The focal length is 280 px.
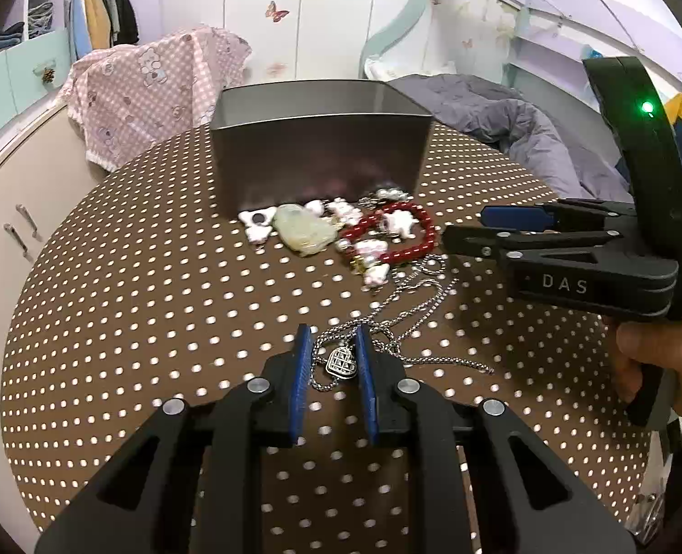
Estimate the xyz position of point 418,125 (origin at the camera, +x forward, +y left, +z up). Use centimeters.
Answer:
(15.9, -5.1, 9.8)

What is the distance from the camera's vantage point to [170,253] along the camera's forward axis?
15.7 centimetres

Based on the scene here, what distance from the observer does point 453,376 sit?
123mm

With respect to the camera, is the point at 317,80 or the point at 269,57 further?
the point at 269,57

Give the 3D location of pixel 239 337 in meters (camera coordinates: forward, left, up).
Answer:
(0.128, 0.049, -0.030)

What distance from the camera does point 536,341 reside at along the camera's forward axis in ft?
0.447

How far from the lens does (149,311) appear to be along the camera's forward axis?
0.421ft

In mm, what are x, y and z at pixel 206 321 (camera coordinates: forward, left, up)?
(130, 68, -23)

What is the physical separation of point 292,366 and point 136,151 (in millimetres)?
1005

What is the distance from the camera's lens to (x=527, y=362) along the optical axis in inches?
5.02

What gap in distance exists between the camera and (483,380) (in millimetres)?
122

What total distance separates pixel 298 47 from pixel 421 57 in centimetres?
74.7

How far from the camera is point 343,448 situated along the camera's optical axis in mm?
100

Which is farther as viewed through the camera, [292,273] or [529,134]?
[529,134]

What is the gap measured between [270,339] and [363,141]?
12.7cm

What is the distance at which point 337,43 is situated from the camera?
3.778 ft

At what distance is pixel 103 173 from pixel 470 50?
213.8 centimetres

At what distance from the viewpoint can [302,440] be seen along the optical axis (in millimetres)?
101

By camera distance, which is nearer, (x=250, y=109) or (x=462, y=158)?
(x=250, y=109)

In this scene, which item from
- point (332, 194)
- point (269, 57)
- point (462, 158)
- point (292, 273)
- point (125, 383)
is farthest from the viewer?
point (269, 57)

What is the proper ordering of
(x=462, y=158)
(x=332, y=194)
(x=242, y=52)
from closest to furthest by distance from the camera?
(x=332, y=194) → (x=462, y=158) → (x=242, y=52)

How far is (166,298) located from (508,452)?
0.544 feet

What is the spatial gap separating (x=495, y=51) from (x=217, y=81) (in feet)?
6.023
